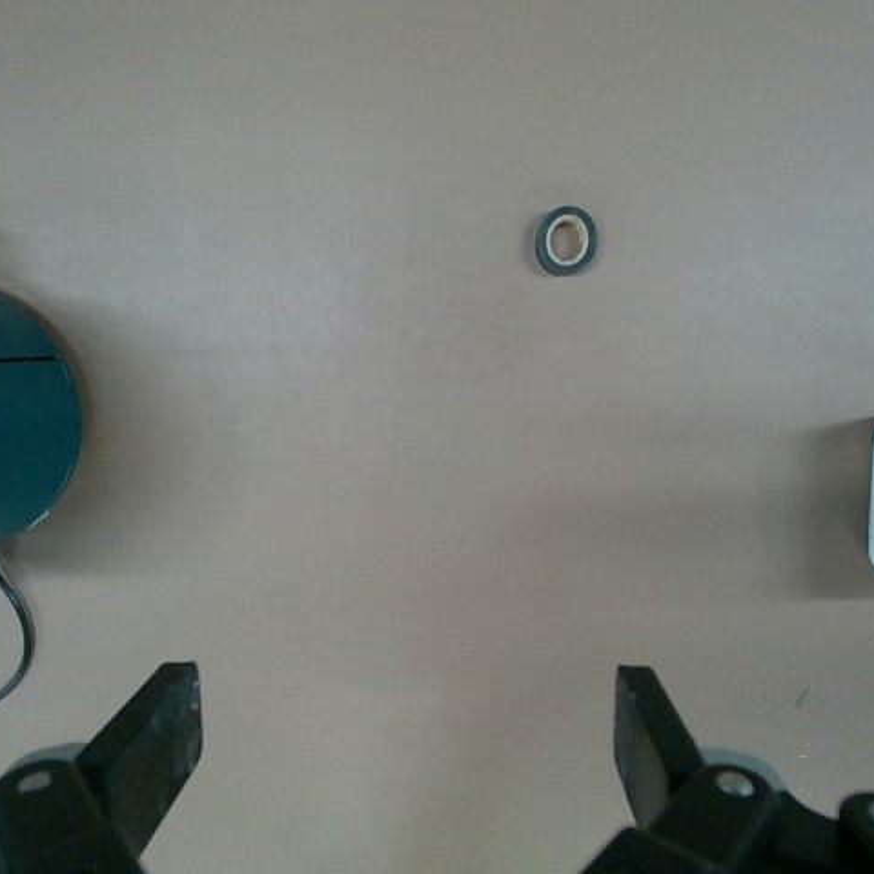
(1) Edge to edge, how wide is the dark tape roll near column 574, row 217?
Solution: 2.0 in.
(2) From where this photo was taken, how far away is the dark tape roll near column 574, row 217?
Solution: 23.3 in.
